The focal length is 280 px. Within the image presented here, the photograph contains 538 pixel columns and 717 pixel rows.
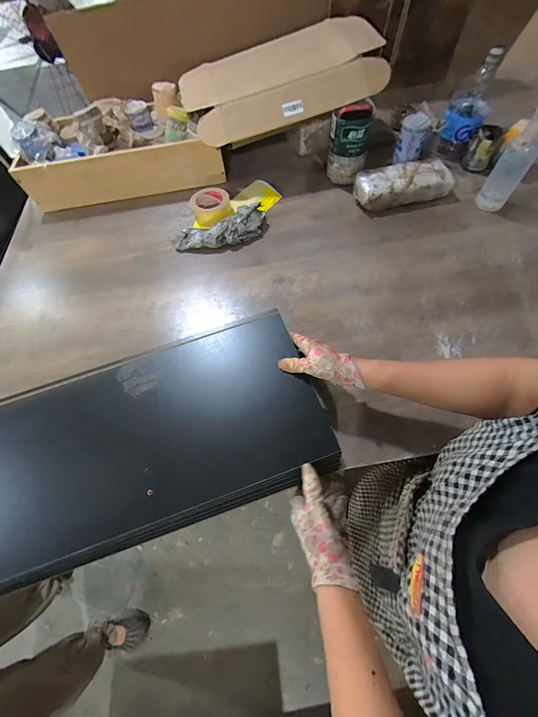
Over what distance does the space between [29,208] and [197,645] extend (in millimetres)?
1636

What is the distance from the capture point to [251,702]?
1.073 meters

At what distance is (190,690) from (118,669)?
0.933ft

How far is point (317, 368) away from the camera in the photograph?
1.438ft

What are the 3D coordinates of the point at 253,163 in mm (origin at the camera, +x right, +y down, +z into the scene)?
(-55, -666, 946)

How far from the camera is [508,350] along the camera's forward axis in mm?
550

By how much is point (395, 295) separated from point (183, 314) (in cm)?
49.0

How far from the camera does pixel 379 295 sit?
63.5cm

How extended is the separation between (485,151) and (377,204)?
36.7cm

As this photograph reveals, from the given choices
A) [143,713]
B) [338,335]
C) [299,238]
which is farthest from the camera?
[143,713]

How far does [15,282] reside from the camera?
720mm

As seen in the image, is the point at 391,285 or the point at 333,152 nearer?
the point at 391,285

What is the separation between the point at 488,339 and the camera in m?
0.564

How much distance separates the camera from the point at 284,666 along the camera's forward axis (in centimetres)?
100.1

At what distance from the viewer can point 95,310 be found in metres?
0.673

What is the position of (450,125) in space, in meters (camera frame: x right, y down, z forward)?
(0.523, -0.672, 0.800)

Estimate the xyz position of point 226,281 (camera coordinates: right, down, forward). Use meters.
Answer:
(-0.102, -0.187, 0.671)

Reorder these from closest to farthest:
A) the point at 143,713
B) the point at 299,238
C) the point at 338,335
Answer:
1. the point at 338,335
2. the point at 299,238
3. the point at 143,713

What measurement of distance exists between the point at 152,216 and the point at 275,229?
1.236 ft

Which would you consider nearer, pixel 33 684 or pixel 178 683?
pixel 33 684

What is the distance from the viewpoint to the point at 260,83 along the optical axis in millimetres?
950

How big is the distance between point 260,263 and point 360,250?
0.833ft

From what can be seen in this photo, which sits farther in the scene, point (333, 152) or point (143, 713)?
point (143, 713)
